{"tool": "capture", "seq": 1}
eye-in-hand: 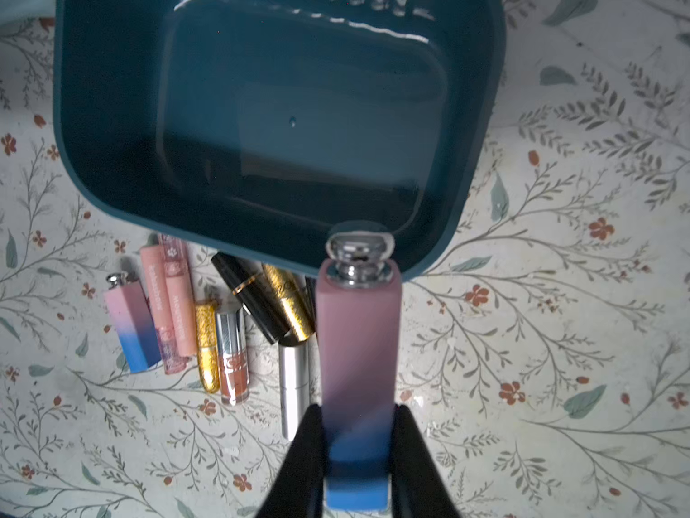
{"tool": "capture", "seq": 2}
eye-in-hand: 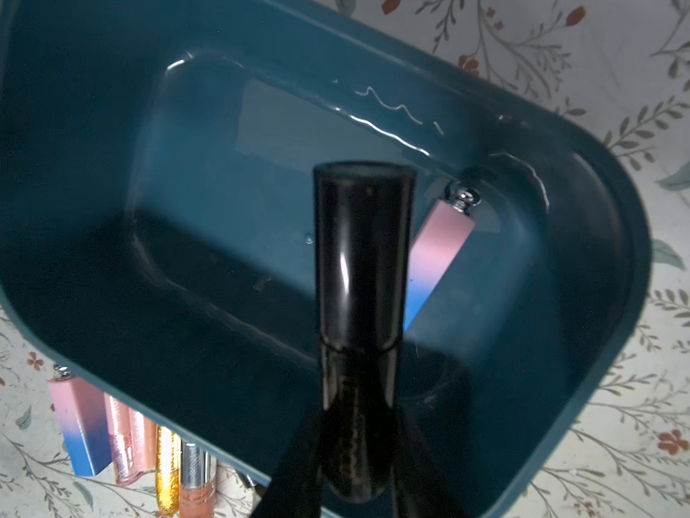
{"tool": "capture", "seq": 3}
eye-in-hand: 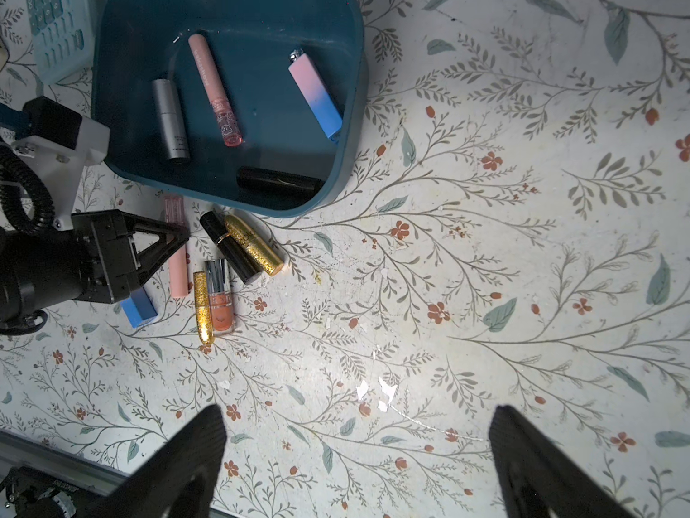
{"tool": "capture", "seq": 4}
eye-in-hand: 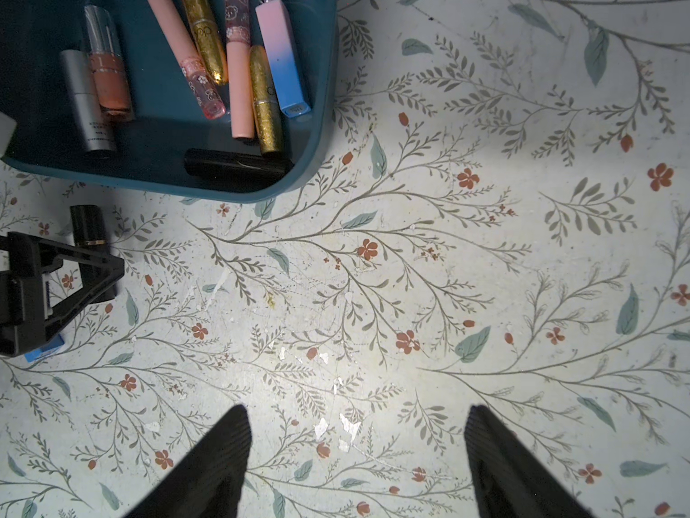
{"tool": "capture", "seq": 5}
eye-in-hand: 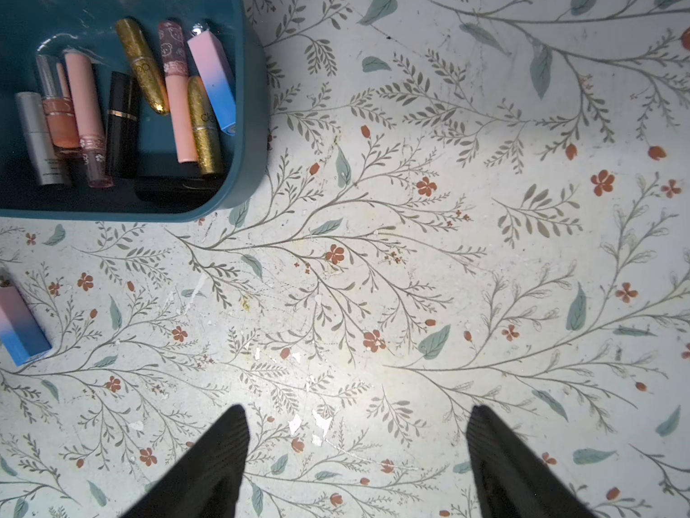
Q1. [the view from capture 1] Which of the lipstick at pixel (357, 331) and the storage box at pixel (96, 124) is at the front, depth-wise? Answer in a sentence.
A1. The nearer to the camera, of the lipstick at pixel (357, 331) and the storage box at pixel (96, 124), is the lipstick.

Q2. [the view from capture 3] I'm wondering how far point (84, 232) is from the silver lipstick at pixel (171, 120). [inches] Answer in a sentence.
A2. Measured in 3D, the distance from the silver lipstick at pixel (171, 120) to point (84, 232) is 5.1 in.

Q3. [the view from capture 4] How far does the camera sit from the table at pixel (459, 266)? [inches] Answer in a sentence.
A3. The camera sees the table at pixel (459, 266) at a depth of 9.1 in.

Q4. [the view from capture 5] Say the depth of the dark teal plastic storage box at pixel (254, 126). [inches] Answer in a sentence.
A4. From where the picture was taken, the dark teal plastic storage box at pixel (254, 126) is about 8.5 in away.

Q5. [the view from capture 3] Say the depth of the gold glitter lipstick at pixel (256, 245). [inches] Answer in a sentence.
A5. The gold glitter lipstick at pixel (256, 245) lies at roughly 11.9 in from the camera.

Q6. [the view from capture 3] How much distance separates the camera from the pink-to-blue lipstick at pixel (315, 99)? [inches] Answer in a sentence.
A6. The pink-to-blue lipstick at pixel (315, 99) appears at a camera distance of 10.2 in.

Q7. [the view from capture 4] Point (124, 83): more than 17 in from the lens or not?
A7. nope

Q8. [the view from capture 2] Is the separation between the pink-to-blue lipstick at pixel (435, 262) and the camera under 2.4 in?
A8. nope

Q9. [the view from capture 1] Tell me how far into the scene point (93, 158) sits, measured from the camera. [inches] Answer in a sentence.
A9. The photo places point (93, 158) at a depth of 7.8 in.

